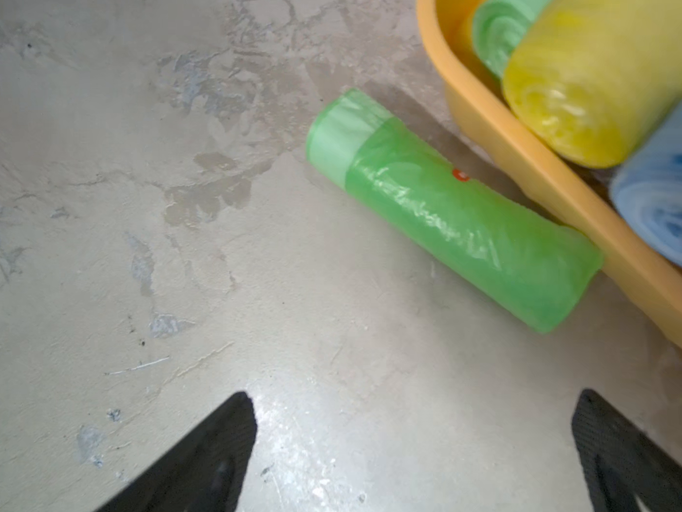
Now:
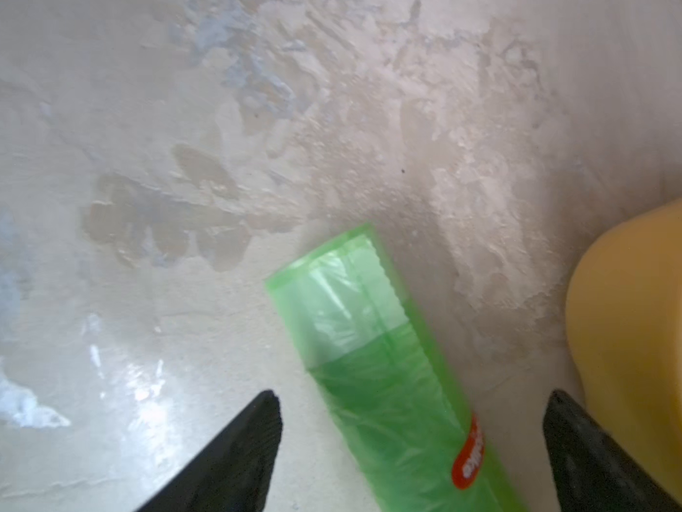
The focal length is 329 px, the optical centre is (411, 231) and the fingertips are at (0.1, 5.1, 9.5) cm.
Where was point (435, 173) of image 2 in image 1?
[341, 90]
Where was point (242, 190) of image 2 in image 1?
[237, 160]
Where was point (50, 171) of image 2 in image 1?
[141, 203]
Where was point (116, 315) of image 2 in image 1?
[198, 257]
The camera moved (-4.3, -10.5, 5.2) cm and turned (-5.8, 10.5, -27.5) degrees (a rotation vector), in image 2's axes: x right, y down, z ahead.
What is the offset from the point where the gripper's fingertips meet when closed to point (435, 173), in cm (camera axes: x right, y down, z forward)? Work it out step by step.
Same point in image 1: (341, 90)
Lens distortion: small
Without the rotation = (341, 90) rotated by (5.8, -10.5, 27.5) degrees = (362, 10)
Parallax in y = 10 - 173 = -163 px
Pixels from centre = 10 - 231 = -221 px
Depth = (focal length × move down - pixels from centre × move ahead) / parallax = (329 × (-10.5) - (-221) × 5.2) / (-163) = (-3454.5 - (-1149.2)) / (-163) = -2305.3 / (-163) = 14.1 cm
Right of the camera ≈ 1.0 cm
Down from the camera ≈ -2.3 cm
Offset = (right, down, depth) - fingertips = (1.0, -2.3, 14.1) - (0.1, 5.1, 9.5) = (0.9, -7.4, 4.6) cm
Between the fingers? no
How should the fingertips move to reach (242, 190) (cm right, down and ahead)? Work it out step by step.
Same point in image 1: (237, 160)
Lens distortion: small
Without the rotation = (237, 160) rotated by (5.8, -10.5, 27.5) degrees = (216, 14)
Parallax in y = 14 - 190 = -176 px
Pixels from centre = 14 - 231 = -217 px
Depth = (focal length × move down - pixels from centre × move ahead) / parallax = (329 × (-10.5) - (-217) × 5.2) / (-176) = (-3454.5 - (-1128.4)) / (-176) = -2326.1 / (-176) = 13.2 cm
Right of the camera = (x - centre x) × depth / focal length = (242 - 411) × 13.2 / 329 = -6.8 cm
Down from the camera = (y - centre y) × depth / focal length = (190 - 231) × 13.2 / 329 = -1.6 cm
Offset = (right, down, depth) - fingertips = (-6.8, -1.6, 13.2) - (0.1, 5.1, 9.5) = (-6.9, -6.7, 3.7) cm
Between the fingers? no
